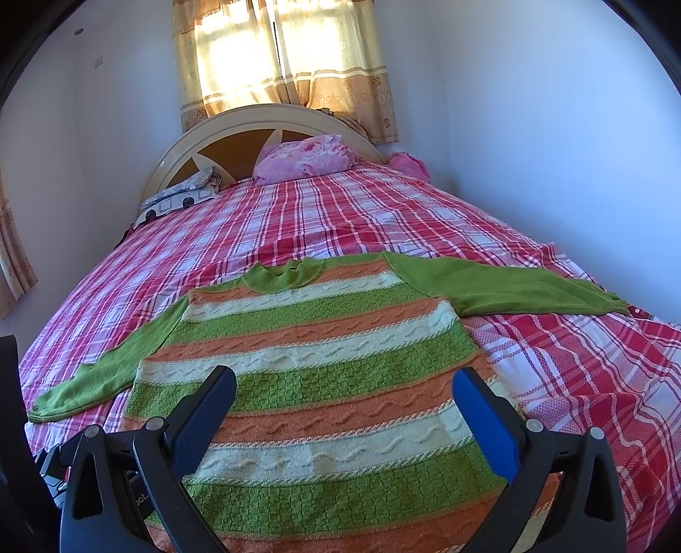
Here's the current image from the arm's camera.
How distant is the patterned pillow near column 179, row 200 from the point at column 510, row 288?
164.8 centimetres
Give the pixel coordinates of a pink pillow.
column 307, row 160
